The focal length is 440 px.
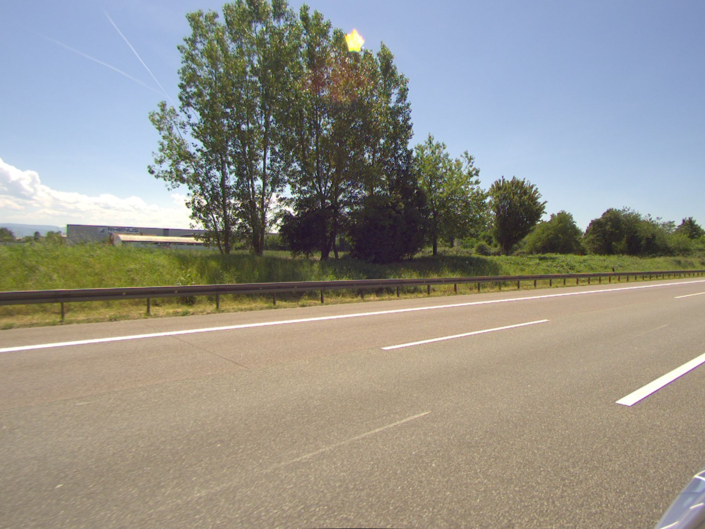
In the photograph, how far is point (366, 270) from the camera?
21393 mm

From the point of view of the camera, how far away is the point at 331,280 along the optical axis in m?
15.9

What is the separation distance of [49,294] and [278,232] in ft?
45.0

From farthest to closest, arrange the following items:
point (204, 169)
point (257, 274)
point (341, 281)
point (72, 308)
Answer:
point (204, 169) → point (257, 274) → point (341, 281) → point (72, 308)

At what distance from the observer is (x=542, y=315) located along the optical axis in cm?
1189

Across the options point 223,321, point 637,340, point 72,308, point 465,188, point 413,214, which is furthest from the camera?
point 465,188

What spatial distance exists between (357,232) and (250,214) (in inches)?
246

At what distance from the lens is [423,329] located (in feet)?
31.2

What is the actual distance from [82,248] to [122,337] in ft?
27.8

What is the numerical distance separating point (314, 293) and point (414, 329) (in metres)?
8.86

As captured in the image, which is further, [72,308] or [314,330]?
[72,308]

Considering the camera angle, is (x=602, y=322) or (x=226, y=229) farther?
(x=226, y=229)

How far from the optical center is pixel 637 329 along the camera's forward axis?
368 inches

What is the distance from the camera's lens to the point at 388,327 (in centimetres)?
976

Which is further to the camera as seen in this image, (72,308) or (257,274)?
(257,274)

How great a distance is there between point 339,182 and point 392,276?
8.05 m

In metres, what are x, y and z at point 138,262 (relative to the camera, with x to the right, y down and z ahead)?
(-7.78, -0.08, 16.01)

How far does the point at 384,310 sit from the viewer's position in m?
13.5

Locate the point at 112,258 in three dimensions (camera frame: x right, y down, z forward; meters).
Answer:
(-8.42, -0.19, 15.45)

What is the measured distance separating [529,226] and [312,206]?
23.5m

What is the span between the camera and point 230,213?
22.4m

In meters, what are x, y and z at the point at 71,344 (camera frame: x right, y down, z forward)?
(-4.93, 1.35, 7.77)

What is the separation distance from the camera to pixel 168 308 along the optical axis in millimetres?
13264
